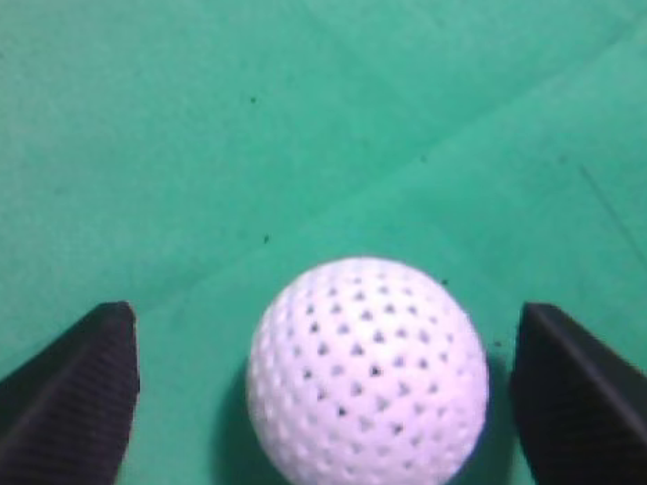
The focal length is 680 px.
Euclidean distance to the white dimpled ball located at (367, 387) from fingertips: 0.023 m
